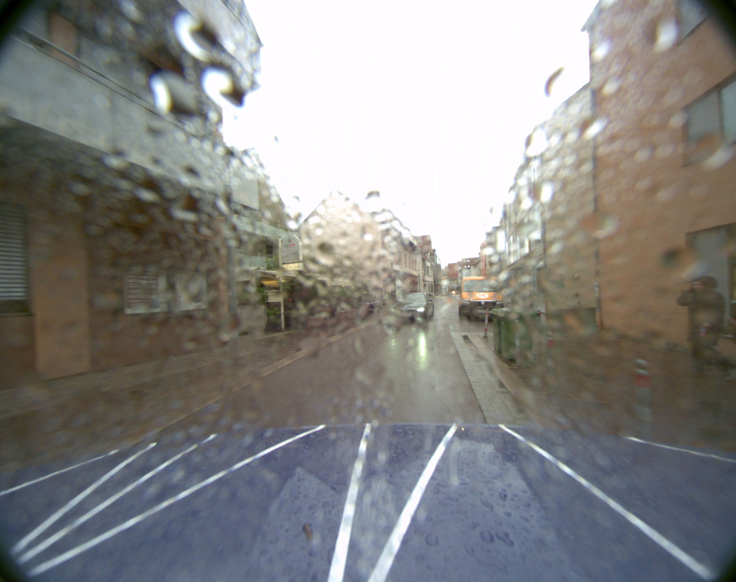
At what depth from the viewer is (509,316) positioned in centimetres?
548

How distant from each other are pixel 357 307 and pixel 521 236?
1377cm

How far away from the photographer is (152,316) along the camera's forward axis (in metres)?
5.88

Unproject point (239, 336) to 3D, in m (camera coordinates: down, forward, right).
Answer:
(1.89, 11.39, -5.73)

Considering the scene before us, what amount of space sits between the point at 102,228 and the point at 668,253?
1255cm

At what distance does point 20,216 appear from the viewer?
13.6ft

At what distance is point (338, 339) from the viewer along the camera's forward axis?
9.16 meters

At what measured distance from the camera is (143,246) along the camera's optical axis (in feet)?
18.7

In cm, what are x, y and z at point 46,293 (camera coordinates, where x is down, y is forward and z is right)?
(-1, 435, -544)

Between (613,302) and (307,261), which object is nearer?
(613,302)

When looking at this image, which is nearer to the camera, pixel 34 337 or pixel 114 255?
pixel 34 337

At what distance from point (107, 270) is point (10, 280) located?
1.12 meters

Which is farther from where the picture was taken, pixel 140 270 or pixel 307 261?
pixel 307 261

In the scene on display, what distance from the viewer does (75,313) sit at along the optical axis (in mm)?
4672

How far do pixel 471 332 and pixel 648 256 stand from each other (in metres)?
5.25

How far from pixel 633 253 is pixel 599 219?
1778 millimetres

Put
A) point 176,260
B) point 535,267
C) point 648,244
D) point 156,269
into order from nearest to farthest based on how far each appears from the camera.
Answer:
point 156,269, point 176,260, point 648,244, point 535,267

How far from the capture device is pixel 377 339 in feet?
29.7

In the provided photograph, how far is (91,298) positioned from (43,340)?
90 cm

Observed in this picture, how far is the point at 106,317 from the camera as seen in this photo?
199 inches

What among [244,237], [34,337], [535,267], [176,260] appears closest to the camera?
[34,337]

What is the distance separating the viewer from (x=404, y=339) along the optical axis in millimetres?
8756

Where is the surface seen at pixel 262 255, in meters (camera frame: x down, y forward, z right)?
(-3.54, 23.77, -9.87)
